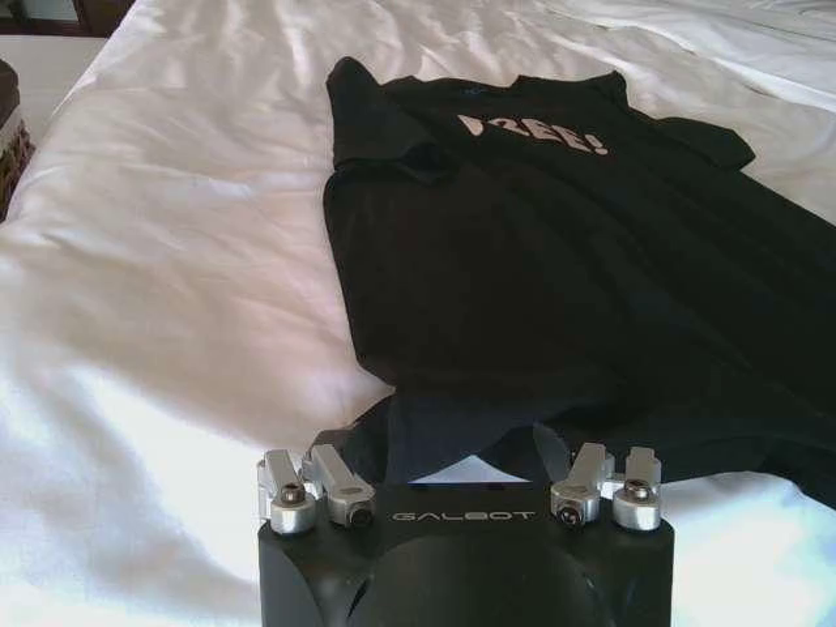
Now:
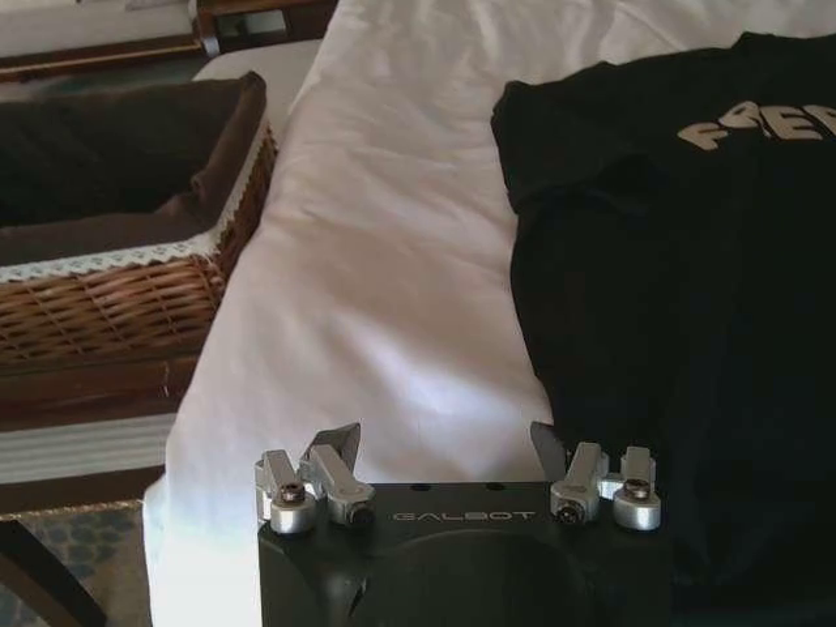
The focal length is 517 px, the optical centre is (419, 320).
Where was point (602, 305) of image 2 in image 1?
[401, 348]
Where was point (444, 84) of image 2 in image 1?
[249, 104]
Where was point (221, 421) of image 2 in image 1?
out of view
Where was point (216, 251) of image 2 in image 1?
out of view
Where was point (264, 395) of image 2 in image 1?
out of view
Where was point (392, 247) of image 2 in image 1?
[165, 283]
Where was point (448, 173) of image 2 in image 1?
[243, 199]
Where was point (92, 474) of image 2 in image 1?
out of view
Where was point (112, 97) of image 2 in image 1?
out of view
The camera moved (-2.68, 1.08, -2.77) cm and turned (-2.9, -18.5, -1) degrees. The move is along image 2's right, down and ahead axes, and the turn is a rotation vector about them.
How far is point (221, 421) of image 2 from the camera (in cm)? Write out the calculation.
Match in image 1: out of view, so can't triangulate
Depth ≈ 25.3 cm
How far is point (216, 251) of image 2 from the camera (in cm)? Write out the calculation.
Match in image 1: out of view, so can't triangulate
Depth ≈ 40.0 cm
